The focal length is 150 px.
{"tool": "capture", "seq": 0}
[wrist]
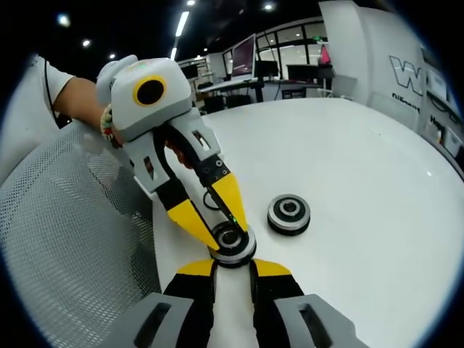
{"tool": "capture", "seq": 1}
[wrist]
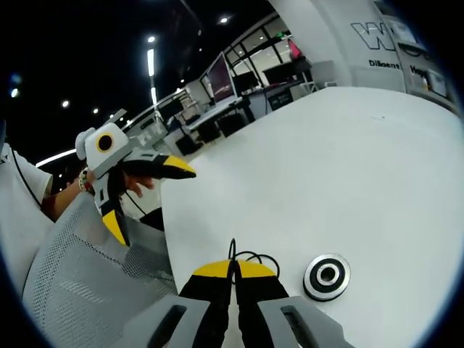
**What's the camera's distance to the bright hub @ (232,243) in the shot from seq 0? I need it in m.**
0.119

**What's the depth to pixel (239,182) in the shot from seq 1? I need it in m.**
0.295

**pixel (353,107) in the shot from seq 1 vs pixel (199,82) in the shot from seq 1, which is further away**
pixel (199,82) in the shot from seq 1

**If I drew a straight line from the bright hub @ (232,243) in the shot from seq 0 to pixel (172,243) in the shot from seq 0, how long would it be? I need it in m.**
0.072

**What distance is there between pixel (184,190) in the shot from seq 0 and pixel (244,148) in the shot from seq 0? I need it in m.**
0.194

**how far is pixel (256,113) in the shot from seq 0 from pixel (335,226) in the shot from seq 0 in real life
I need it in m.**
0.435

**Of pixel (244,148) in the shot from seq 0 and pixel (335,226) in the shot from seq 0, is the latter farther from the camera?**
no

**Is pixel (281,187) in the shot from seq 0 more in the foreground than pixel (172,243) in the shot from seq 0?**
no

